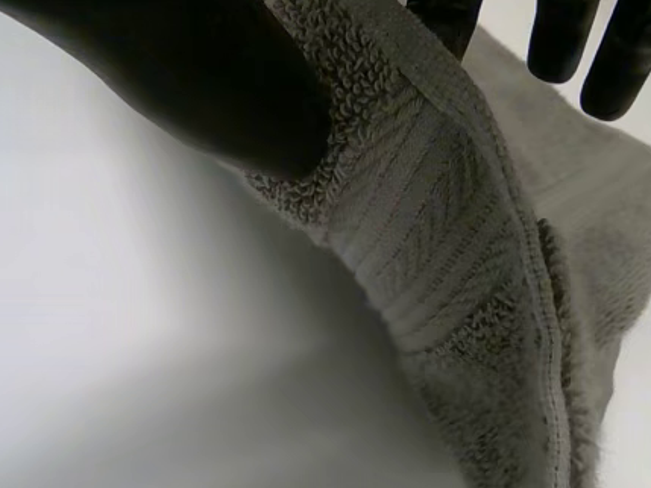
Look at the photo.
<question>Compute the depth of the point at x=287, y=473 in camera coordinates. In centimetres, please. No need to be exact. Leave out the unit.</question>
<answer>29</answer>
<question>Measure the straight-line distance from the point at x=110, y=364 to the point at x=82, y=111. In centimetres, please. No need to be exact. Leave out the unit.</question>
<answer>17</answer>
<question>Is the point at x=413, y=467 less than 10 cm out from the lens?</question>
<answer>no</answer>
